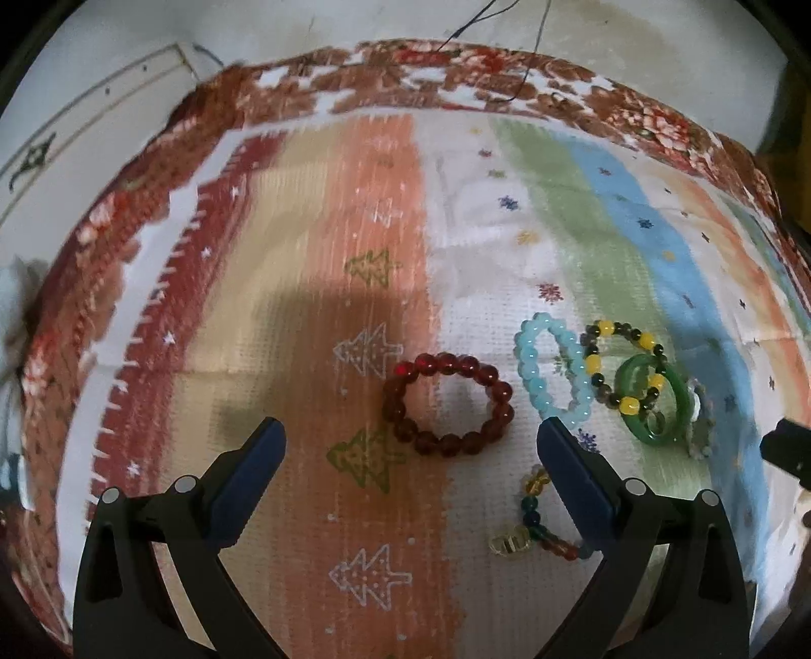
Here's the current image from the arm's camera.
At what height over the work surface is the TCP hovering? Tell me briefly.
The drop is 4.4 centimeters.

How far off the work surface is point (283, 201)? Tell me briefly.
It's 0.0 centimeters up.

